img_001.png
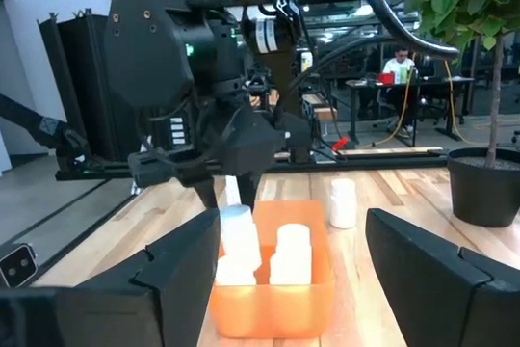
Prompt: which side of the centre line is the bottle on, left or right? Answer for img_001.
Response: right

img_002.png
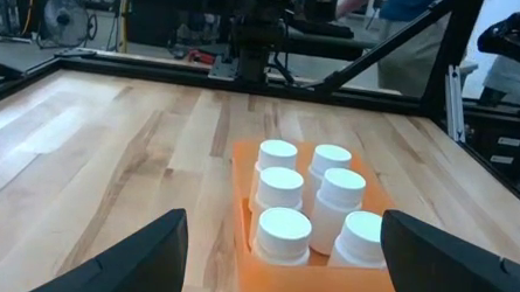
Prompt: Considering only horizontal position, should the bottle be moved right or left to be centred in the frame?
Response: left

